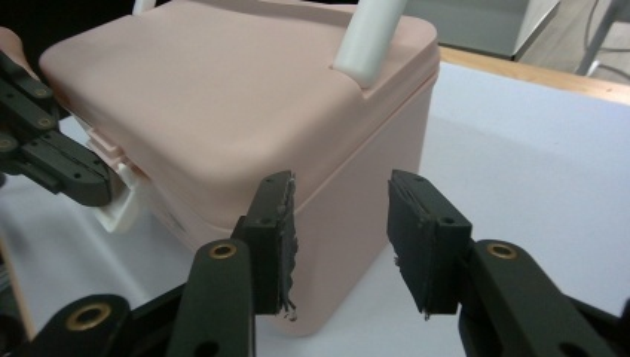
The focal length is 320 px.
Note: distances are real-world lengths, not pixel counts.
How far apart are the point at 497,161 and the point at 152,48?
0.948 ft

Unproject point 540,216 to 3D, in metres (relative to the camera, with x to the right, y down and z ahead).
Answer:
(0.175, 0.030, 0.248)

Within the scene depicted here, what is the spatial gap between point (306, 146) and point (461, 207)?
0.20 m

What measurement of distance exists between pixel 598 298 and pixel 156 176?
0.27 meters

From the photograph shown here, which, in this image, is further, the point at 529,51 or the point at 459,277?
the point at 529,51

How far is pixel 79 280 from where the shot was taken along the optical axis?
0.26m

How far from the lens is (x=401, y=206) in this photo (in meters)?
0.09

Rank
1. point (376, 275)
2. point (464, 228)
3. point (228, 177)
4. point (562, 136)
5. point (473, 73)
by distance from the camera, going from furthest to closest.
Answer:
1. point (473, 73)
2. point (562, 136)
3. point (376, 275)
4. point (228, 177)
5. point (464, 228)

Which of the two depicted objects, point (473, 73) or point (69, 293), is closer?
point (69, 293)

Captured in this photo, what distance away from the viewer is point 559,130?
31.3 cm

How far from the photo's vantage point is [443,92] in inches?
15.11

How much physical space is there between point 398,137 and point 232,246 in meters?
0.13

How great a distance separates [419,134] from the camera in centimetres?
19.6

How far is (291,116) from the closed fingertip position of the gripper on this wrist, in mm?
35

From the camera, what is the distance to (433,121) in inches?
13.74

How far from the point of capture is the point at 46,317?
24.2 centimetres

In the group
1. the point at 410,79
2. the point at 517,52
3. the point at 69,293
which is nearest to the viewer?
the point at 410,79

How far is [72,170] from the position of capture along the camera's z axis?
0.525 ft

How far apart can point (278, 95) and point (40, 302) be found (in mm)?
274

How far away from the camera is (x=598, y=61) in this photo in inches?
59.71

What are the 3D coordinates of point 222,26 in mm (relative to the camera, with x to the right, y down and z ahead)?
(-56, -93, 197)

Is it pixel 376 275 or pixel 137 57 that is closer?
pixel 137 57

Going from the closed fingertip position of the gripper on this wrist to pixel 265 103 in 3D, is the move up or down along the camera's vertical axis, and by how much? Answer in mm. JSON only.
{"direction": "up", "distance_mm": 33}

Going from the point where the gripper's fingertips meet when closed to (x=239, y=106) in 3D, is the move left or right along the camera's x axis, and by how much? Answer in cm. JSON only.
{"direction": "left", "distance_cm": 3.5}

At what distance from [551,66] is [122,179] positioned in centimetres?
192.7

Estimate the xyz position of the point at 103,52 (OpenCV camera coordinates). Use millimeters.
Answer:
(-125, -74, 190)

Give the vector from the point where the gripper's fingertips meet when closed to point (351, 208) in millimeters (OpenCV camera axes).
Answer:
(10, 9, 54)
